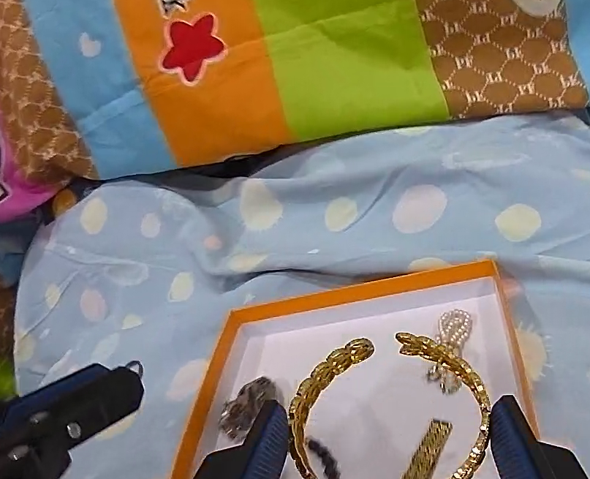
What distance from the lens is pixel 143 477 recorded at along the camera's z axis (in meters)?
0.279

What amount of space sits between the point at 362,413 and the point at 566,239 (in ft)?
0.624

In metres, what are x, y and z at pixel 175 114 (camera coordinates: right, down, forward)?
(-0.127, -0.130, 0.449)

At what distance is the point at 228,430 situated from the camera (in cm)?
28.1

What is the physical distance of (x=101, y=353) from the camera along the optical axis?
0.439 m

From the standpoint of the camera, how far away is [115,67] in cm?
44.4

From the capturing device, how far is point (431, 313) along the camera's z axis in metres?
0.304

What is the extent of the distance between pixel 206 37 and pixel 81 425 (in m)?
0.380

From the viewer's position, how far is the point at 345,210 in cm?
41.2

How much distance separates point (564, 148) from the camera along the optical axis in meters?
0.351

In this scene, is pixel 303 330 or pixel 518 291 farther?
pixel 303 330

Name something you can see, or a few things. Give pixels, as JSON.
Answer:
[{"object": "gold open bangle", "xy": [387, 431]}]

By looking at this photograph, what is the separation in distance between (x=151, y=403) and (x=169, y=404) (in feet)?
0.075

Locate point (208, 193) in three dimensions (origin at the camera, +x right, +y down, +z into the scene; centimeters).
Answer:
(-10.5, -5.6, 54.1)

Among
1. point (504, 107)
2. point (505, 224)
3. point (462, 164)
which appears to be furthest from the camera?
point (504, 107)

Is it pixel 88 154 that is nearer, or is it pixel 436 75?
pixel 436 75

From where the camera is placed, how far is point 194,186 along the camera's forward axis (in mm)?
553

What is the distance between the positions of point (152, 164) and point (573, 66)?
1.491 ft
